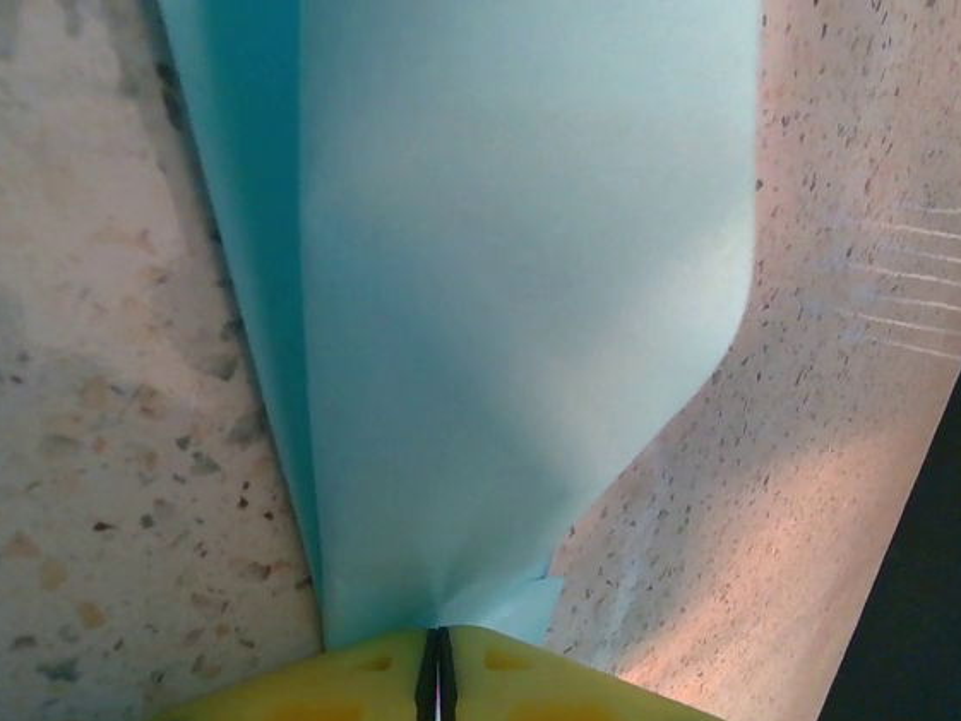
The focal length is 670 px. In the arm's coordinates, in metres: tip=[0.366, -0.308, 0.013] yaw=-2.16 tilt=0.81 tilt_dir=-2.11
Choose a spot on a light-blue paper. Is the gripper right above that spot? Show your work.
Light-blue paper: pixel (513, 257)
Going straight down, the gripper lands at: (421, 644)
Gap right in the picture ≈ 0.015 m
Gap up in the picture ≈ 0.052 m
Picture right, in the arm's axes = (cos(yaw), sin(yaw)) = (cos(-2.16), sin(-2.16)) = (-0.556, -0.831)
Picture up, in the arm's axes = (-sin(yaw), cos(yaw)) = (0.831, -0.556)
Move = gap right * picture right + gap up * picture up = 0.015 * (-0.556, -0.831) + 0.052 * (0.831, -0.556) = (0.035, -0.041) m
Goal = tip + move = (0.366, -0.308) + (0.035, -0.041) = (0.401, -0.349) m
Length of the move = sqrt(0.035^2 + (-0.041)^2) = 0.054 m
Lined up (within 0.02 m)? 0.054 >= 0.02, so no
